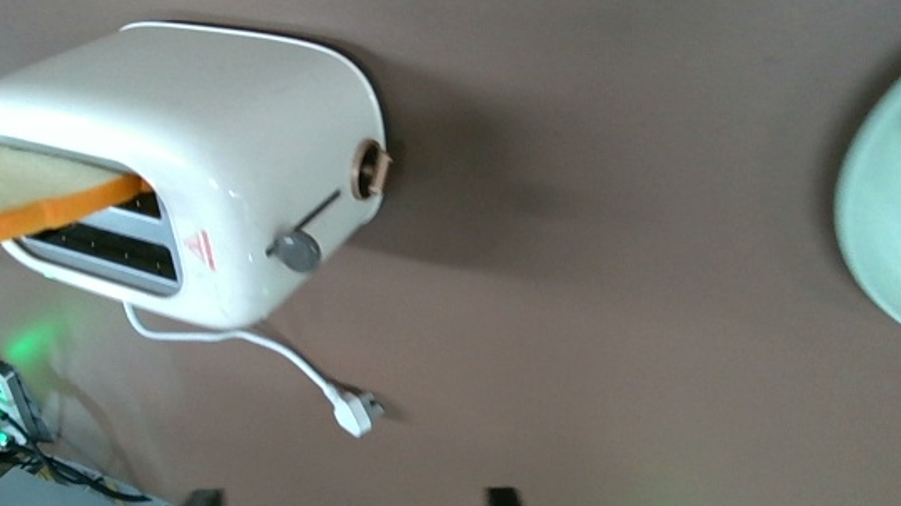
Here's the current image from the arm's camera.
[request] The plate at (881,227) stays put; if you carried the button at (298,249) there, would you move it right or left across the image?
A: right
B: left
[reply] A
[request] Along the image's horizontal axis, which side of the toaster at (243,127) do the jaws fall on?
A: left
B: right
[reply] B
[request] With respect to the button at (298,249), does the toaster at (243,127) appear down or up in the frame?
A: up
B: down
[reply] A
